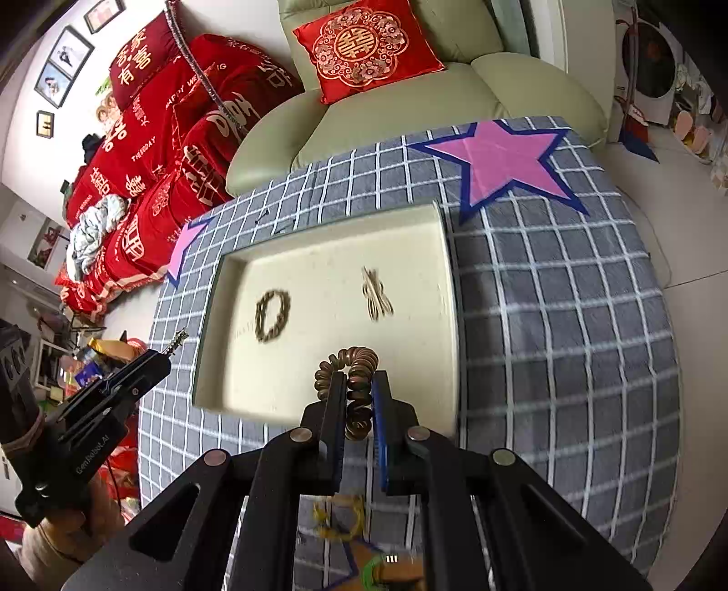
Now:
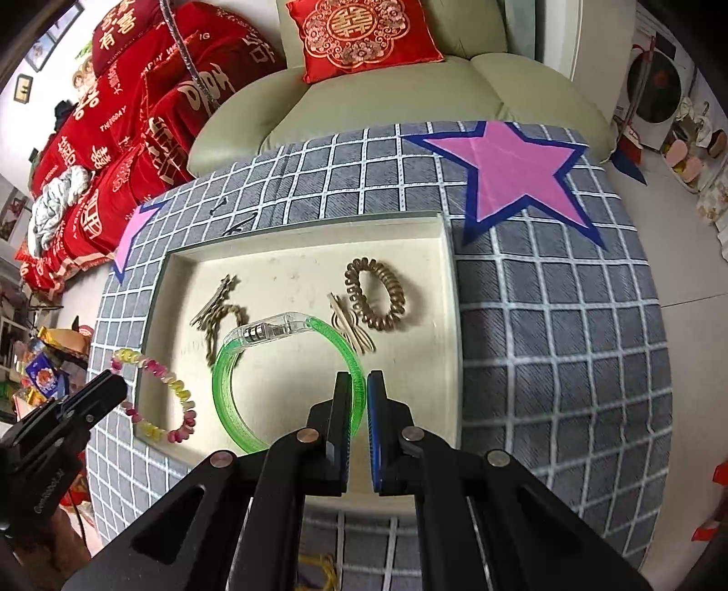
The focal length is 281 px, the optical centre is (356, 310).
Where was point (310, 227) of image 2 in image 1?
[338, 224]
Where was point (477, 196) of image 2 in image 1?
[470, 185]
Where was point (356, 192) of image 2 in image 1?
[373, 195]
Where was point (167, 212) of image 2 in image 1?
[215, 226]
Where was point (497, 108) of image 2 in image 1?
[494, 108]
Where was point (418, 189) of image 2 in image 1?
[422, 186]
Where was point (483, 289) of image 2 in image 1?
[477, 256]
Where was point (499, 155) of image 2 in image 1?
[489, 149]
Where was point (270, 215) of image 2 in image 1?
[307, 219]
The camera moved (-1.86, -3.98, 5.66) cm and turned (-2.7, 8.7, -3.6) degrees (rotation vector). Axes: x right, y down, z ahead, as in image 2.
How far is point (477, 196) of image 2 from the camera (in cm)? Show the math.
Same point in image 1: (470, 185)
Lens distortion: too large to triangulate
Depth by eye ~ 22.9 cm
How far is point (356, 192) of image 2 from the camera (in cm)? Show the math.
Same point in image 1: (373, 195)
Lens distortion: too large to triangulate
Depth by eye ~ 26.0 cm
